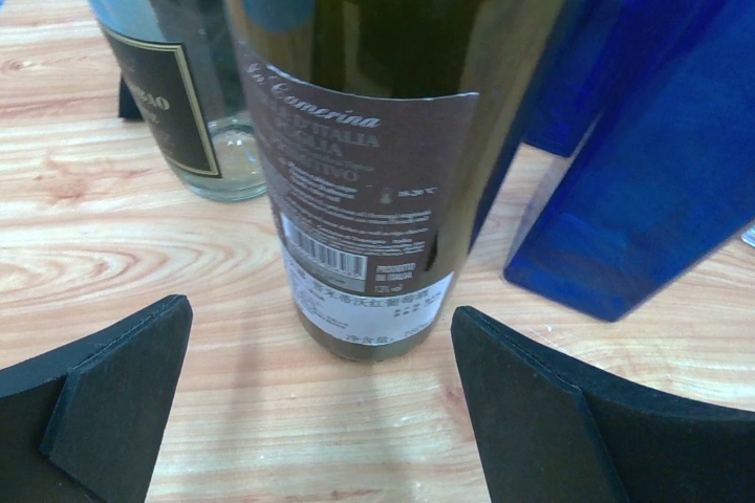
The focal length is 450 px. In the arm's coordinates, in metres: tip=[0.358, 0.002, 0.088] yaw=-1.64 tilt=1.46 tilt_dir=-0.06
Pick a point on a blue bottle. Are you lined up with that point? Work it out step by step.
Blue bottle: at (656, 194)
Where the gripper would land, going straight down: (321, 312)
Error right in the image ≈ 0.114 m
Error up in the image ≈ 0.037 m
Image right, in the arm's axes = (cos(yaw), sin(yaw)) = (cos(-1.64), sin(-1.64)) = (-0.069, -0.998)
Image up, in the arm's axes = (-sin(yaw), cos(yaw)) = (0.998, -0.069)
Move = error right × image right + error up × image up = 0.114 × (-0.069, -0.998) + 0.037 × (0.998, -0.069) = (0.029, -0.116) m
Target = tip + move = (0.358, 0.002) + (0.029, -0.116) = (0.387, -0.114) m
Distance to move = √(0.029² + (-0.116)²) = 0.120 m
Lined up (within 0.02 m)? 0.120 ≥ 0.02, so no
